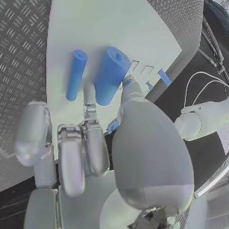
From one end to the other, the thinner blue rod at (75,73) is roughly 4.9 cm.
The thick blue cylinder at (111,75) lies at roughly 11.0 cm from the camera.
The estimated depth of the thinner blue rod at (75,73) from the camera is 9.3 cm.
